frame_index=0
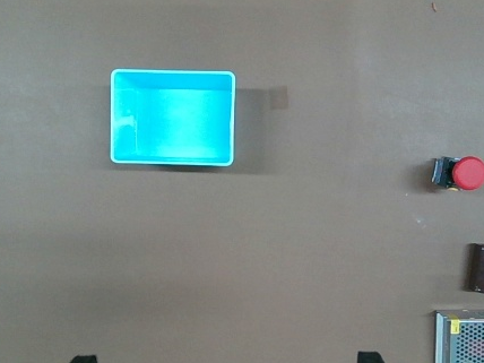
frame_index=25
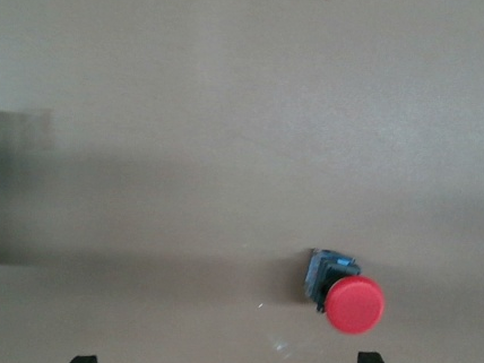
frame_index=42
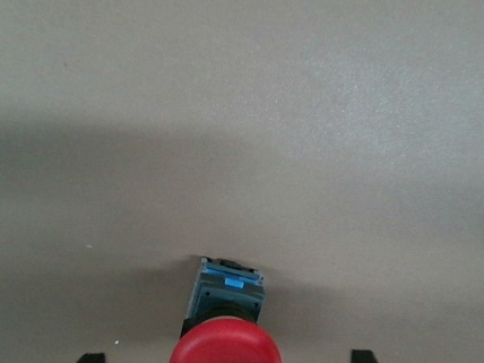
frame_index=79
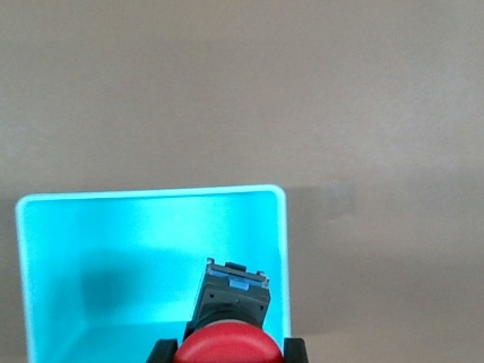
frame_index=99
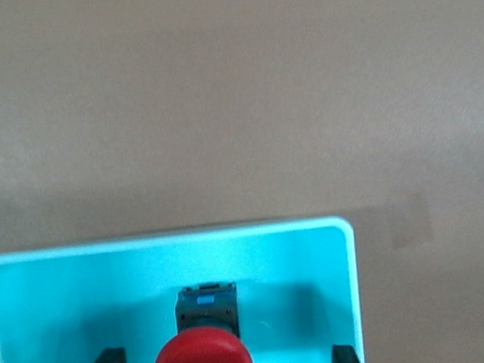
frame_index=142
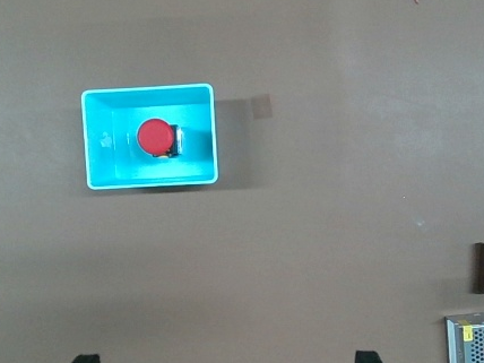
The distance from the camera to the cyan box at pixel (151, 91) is 49.0 centimeters.
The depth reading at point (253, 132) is 54.5 centimeters.
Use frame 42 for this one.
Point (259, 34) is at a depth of 20.4 centimeters.
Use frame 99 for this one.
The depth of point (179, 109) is 23.4 centimeters.
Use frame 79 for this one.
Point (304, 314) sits 31.9 centimeters from the camera.
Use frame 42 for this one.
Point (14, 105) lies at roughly 20.1 centimeters from the camera.
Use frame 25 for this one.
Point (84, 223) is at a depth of 32.5 centimeters.
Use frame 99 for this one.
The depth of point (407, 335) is 24.3 centimeters.
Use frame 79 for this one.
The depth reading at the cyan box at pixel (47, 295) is 25.2 centimeters.
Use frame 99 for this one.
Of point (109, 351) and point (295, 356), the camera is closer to point (109, 351).
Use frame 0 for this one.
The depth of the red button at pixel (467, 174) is 48.8 centimeters.
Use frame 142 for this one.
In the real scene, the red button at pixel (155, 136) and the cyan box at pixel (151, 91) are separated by 5.4 centimeters, point to point.
